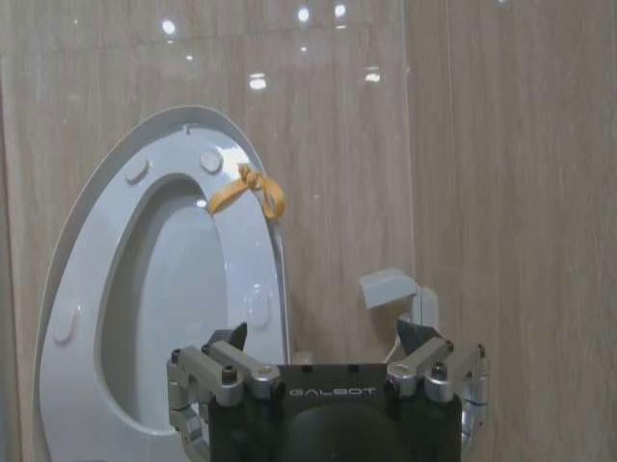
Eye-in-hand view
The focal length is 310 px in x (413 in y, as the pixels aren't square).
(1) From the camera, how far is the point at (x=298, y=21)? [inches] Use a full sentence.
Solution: The estimated depth of the point at (x=298, y=21) from the camera is 31.0 in.
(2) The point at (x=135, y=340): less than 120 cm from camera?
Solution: Yes
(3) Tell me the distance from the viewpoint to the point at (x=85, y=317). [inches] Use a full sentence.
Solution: From where the picture was taken, the point at (x=85, y=317) is about 17.7 in away.
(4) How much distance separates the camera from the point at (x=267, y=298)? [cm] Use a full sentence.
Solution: The distance from the camera to the point at (x=267, y=298) is 43.8 cm.
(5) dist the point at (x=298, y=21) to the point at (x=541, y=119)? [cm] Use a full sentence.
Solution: The segment joining the point at (x=298, y=21) and the point at (x=541, y=119) has a length of 60.6 cm.
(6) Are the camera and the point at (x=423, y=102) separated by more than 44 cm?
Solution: Yes
